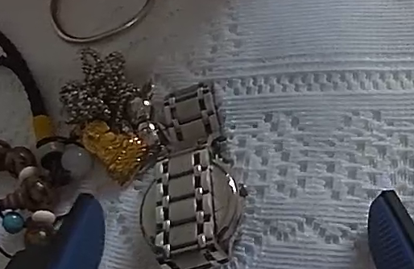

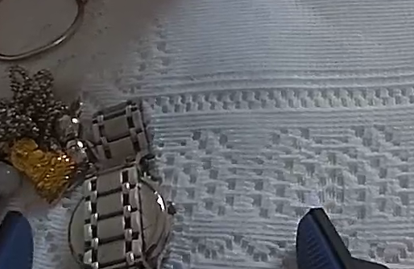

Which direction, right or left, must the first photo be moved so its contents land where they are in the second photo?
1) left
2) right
1) left

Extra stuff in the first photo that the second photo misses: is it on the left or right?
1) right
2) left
2) left

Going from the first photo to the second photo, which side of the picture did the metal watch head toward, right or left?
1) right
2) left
2) left

